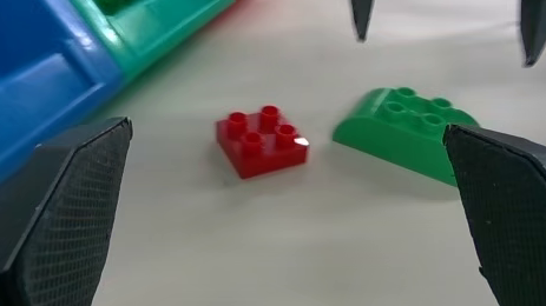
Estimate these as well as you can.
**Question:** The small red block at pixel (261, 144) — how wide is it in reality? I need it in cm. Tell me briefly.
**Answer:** Close to 3.2 centimeters.

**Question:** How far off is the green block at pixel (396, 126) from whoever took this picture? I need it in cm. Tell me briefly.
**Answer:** 19.6 centimeters.

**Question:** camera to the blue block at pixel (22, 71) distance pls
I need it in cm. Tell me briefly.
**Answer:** It's 16.1 centimeters away.

